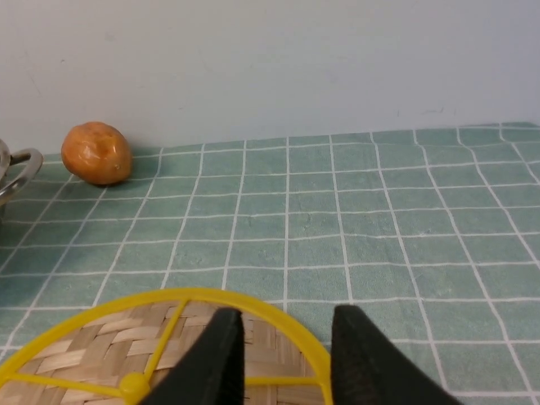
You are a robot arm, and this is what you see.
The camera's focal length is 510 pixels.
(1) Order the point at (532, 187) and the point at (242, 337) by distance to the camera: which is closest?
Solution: the point at (242, 337)
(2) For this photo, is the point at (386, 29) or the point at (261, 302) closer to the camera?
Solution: the point at (261, 302)
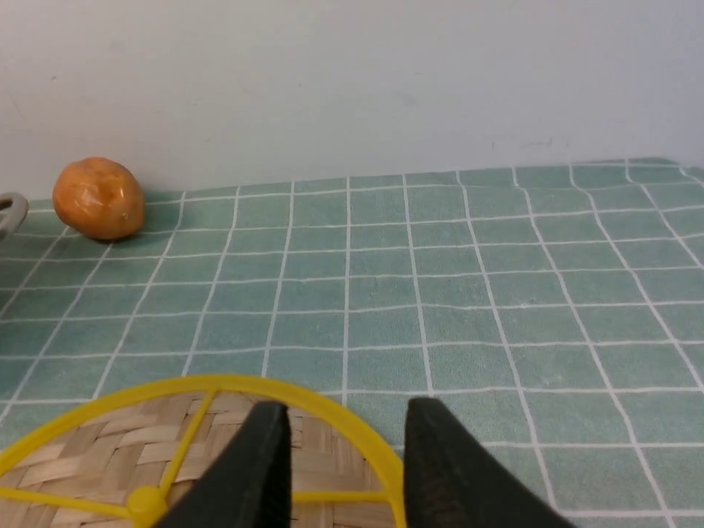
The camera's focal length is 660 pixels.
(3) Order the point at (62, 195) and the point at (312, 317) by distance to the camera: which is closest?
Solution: the point at (312, 317)
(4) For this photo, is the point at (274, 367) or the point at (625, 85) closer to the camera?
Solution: the point at (274, 367)
